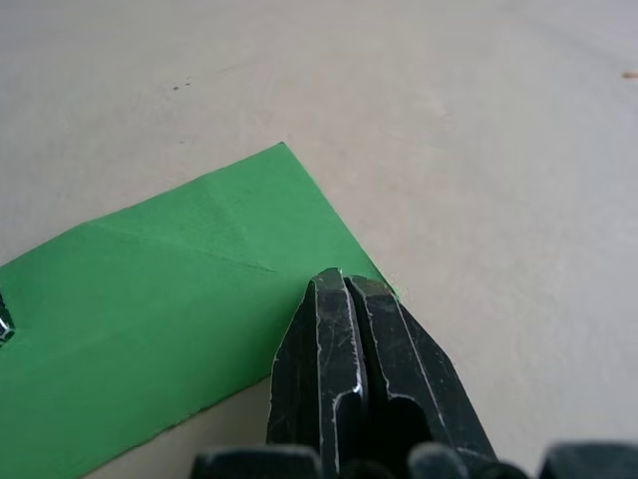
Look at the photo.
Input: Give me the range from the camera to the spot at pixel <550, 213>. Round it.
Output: 11 cm or so.
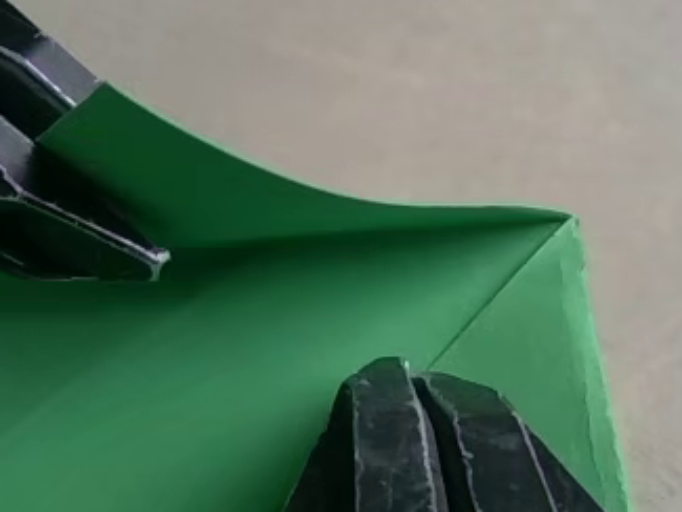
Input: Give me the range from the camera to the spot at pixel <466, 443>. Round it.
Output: 7 cm or so.
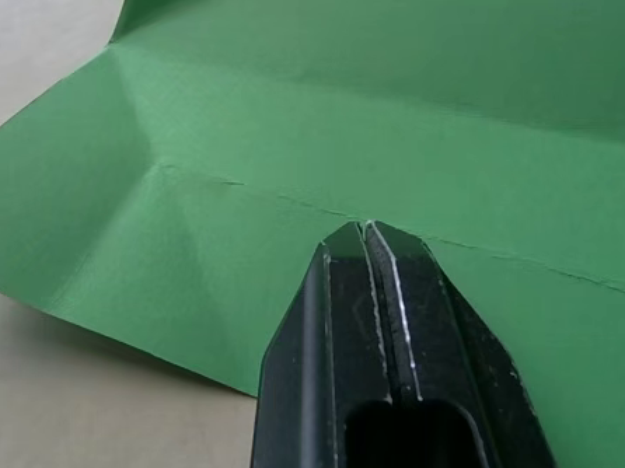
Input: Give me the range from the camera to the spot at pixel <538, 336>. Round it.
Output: 9 cm or so.
